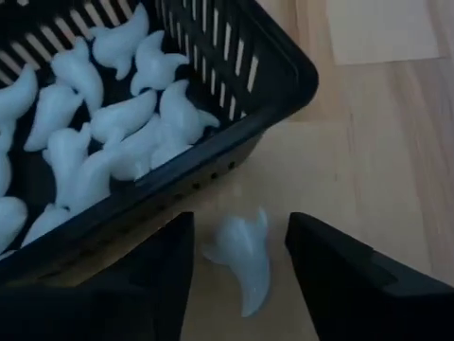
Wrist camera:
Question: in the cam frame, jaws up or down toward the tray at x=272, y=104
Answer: Up

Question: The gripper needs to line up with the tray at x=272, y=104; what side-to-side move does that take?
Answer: Right: 0.3 centimeters

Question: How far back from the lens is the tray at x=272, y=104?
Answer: Roughly 6.9 centimeters

